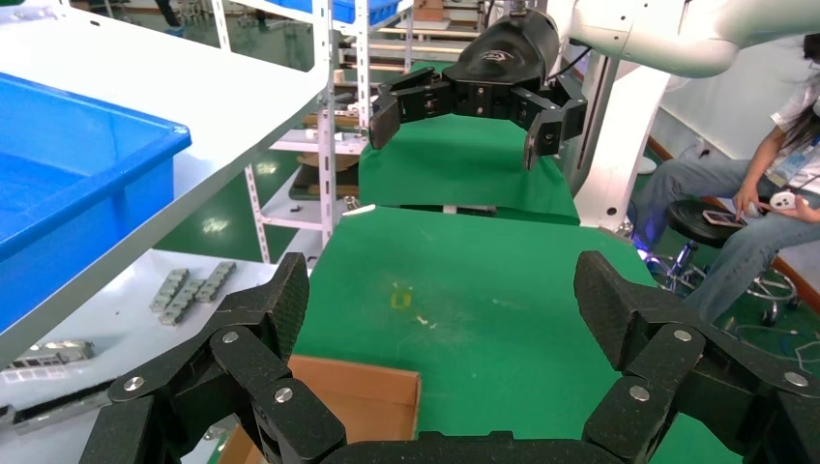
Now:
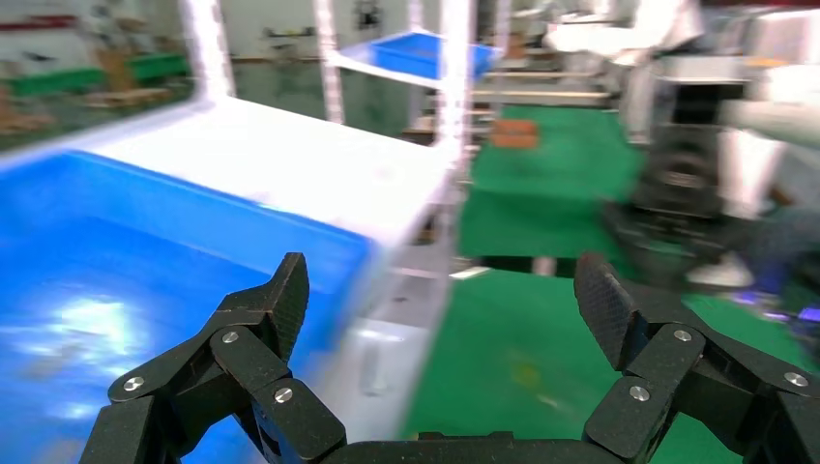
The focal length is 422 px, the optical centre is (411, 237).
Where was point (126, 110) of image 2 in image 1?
out of view
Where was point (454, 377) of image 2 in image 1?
[332, 304]
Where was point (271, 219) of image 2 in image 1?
[70, 105]
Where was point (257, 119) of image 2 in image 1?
[109, 35]
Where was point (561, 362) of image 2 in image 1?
[439, 286]
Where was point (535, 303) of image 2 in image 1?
[421, 236]
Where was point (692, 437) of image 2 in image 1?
[548, 342]
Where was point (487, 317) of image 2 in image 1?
[372, 250]
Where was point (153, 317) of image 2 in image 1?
out of view
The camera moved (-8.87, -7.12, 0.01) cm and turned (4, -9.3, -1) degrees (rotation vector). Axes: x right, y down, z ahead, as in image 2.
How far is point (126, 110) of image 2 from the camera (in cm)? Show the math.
In image 1: out of view, so can't triangulate
Estimated depth ≈ 515.4 cm
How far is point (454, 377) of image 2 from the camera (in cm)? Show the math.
In image 1: (332, 304)
Lens distortion: small
Without the rotation = (332, 304) rotated by (-4, 9.3, 1) degrees = (399, 332)
Shift in x = 399 - 454 = -55 px
Pixels from centre = 399 - 411 = -12 px
Depth = (focal length × move right - pixels from centre × move ahead) / shift = (422 × (-8.87) - (-12) × 0.01) / (-55) = (-3743.14 - (-0.12)) / (-55) = -3743.02 / (-55) = 68.1 cm
